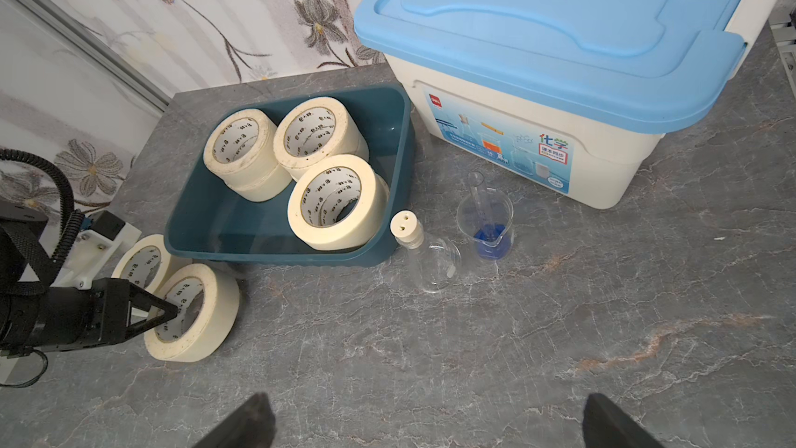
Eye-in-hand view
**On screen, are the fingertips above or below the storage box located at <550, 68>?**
The fingertips appear below the storage box located at <550, 68> in the frame.

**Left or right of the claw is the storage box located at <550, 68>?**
Confirmed: right.

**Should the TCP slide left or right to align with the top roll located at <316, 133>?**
Left, I think.

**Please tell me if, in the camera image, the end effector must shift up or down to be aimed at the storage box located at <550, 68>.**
Move the hand up.

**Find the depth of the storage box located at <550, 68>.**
It's about 23.2cm away.

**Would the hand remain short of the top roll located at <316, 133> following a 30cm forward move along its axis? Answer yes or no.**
Yes

